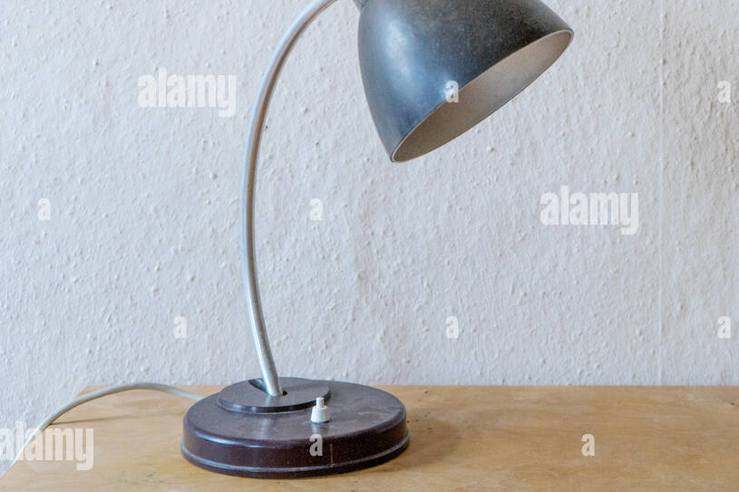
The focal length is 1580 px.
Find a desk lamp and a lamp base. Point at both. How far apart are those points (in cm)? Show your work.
Desk lamp: pixel (416, 109), depth: about 99.3 cm
Lamp base: pixel (291, 429), depth: about 106.5 cm
Difference across the image: about 23.0 cm
Depth difference = 106.5 - 99.3 = 7.2 cm
Distance = sqrt(difference across the image^2 + depth difference^2) = sqrt(23.0^2 + 7.2^2) = 24.1 cm
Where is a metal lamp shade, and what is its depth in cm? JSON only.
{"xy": [436, 33], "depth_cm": 98.4}
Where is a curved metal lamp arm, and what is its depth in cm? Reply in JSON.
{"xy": [252, 171], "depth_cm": 113.4}
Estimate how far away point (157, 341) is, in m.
1.287
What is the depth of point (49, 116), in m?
1.264
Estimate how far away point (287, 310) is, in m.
1.285
